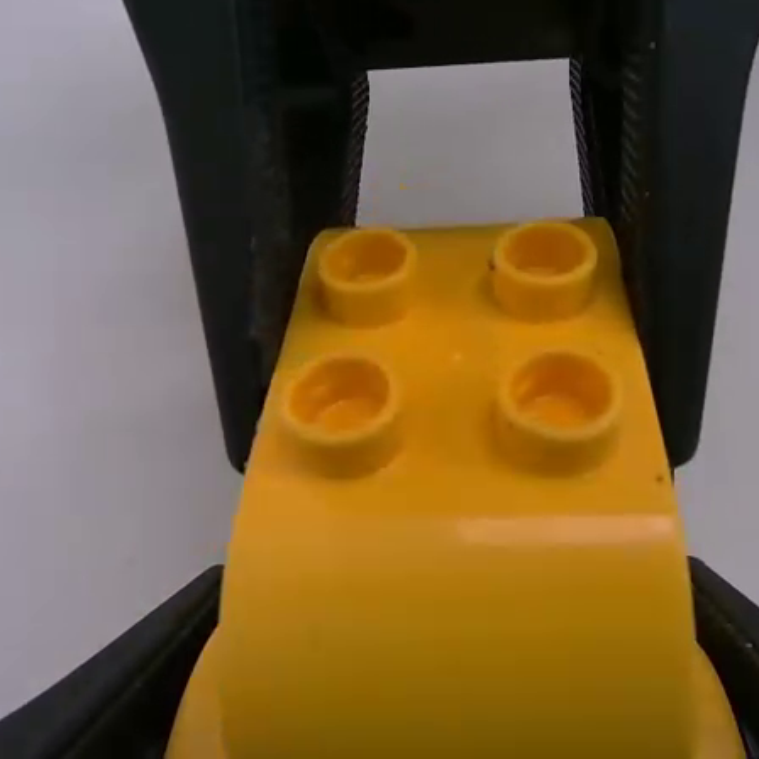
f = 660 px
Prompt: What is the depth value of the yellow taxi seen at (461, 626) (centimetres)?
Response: 4.7cm

